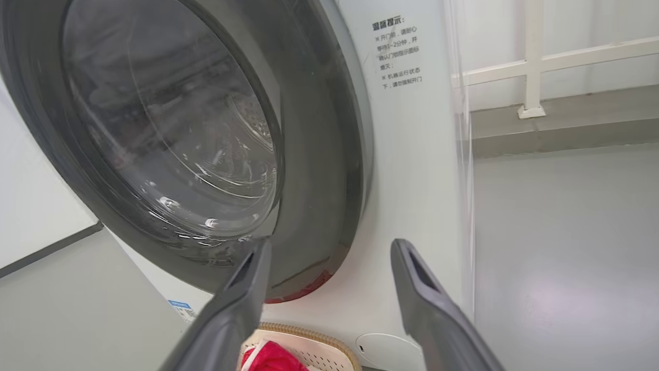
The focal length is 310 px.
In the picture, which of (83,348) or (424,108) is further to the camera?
(83,348)

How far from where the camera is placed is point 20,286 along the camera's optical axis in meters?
1.140

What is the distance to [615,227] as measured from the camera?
0.594 metres

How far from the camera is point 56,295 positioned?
99.0 cm

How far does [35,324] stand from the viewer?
884mm

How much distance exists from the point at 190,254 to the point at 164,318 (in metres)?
0.473

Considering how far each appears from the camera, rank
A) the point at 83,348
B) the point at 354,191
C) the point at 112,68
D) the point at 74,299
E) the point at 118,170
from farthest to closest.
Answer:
1. the point at 74,299
2. the point at 83,348
3. the point at 118,170
4. the point at 112,68
5. the point at 354,191

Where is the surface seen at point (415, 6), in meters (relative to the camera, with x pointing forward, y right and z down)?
(0.194, 0.053, -0.111)

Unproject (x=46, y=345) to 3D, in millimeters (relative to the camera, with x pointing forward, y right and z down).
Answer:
(786, -803, 451)

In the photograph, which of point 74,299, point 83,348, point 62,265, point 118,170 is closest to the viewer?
point 118,170

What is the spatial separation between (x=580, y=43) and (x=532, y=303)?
75.8 centimetres

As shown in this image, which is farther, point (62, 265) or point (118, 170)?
point (62, 265)

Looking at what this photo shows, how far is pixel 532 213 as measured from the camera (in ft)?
2.260

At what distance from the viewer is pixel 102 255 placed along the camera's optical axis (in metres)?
1.132

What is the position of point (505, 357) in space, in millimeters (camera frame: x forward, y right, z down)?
(455, 265, 260)

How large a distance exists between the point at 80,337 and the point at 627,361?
1.168 m

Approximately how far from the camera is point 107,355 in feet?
2.271

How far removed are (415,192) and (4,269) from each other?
1944 millimetres

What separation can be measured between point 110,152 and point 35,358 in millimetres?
803

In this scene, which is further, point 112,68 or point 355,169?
point 112,68

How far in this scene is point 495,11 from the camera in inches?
34.07

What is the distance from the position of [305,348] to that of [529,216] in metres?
0.564

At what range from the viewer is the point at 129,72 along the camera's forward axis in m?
0.352
